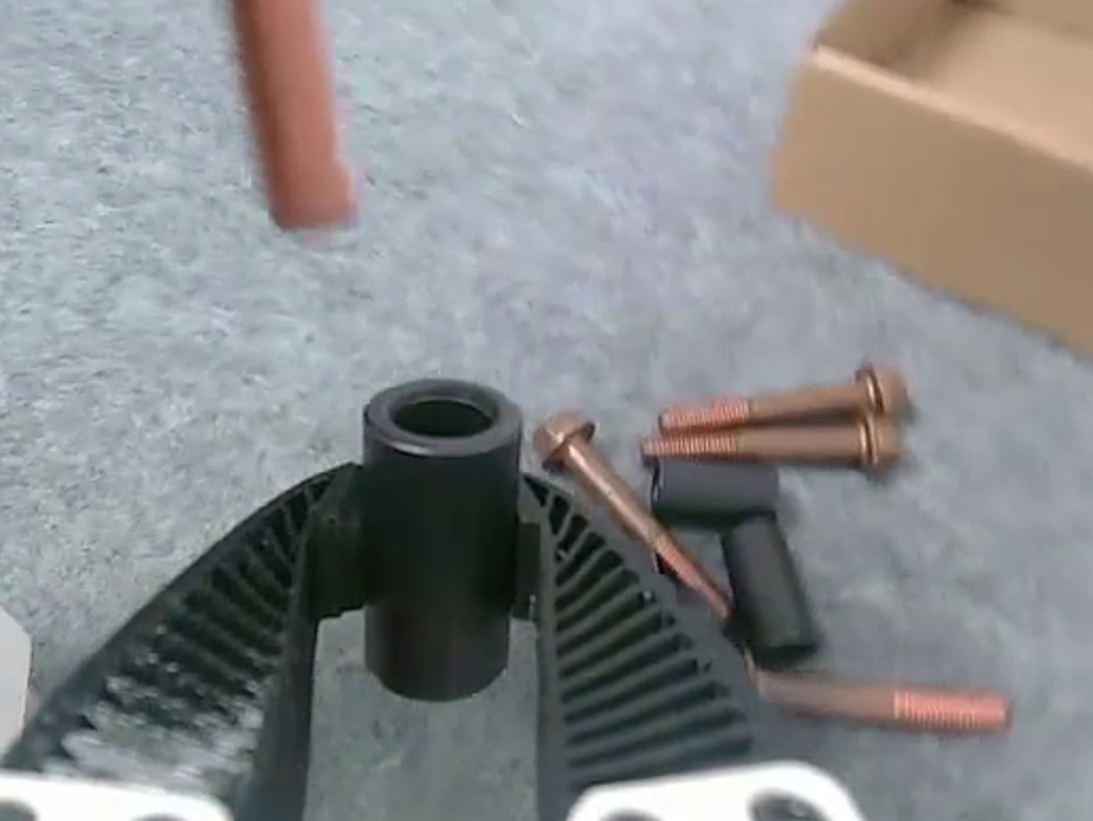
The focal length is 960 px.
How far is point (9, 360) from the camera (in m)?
0.32
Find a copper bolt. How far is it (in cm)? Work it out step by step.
Pixel: (866, 443)
Opposite edges: (643, 443), (900, 443)
Size in pixels = 900 - 643 = 257 px
Actual size: about 7.3 cm
Depth = focal length * actual size / size in pixels = 960 * 7.3 / 257 = 27.3 cm
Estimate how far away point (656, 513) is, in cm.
27.4
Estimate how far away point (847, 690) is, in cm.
23.9
